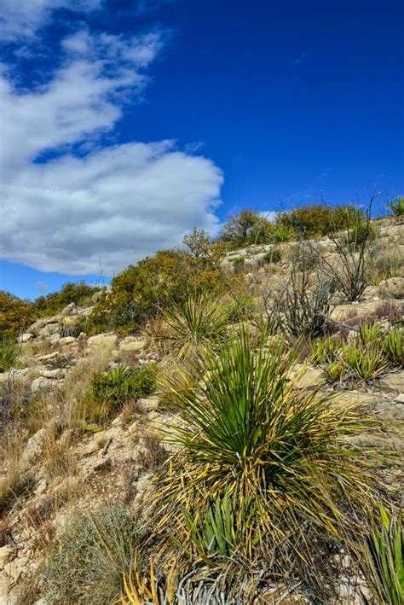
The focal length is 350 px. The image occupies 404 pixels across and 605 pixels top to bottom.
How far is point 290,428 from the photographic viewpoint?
109 inches

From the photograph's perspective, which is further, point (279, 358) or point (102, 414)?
point (102, 414)

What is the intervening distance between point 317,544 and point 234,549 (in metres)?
0.54

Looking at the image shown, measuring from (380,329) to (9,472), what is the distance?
5.56 meters

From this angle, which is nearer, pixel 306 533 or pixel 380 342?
pixel 306 533

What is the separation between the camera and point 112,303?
407 inches

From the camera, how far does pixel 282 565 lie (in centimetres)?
221

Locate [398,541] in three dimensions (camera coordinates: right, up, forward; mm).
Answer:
(1058, -1285, 1889)

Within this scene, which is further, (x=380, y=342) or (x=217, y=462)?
(x=380, y=342)

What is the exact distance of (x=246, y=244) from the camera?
19438 millimetres

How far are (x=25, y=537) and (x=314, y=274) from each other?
9.45 m

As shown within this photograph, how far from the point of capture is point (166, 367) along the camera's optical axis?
602 centimetres

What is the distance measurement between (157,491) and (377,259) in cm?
1056

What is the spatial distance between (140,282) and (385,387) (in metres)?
7.23

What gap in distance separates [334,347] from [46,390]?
502 centimetres

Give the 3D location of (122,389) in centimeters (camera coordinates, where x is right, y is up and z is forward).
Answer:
(-120, -130, 527)

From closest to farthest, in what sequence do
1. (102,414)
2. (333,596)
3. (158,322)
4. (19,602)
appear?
(333,596), (19,602), (102,414), (158,322)

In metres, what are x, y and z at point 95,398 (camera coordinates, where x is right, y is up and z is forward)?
(-1.55, -1.40, 5.09)

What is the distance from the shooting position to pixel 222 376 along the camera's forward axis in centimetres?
294

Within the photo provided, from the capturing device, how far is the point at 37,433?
4.59 m

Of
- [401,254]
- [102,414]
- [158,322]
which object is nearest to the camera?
[102,414]

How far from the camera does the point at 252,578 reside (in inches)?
84.9

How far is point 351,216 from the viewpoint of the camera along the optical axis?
13.1 metres
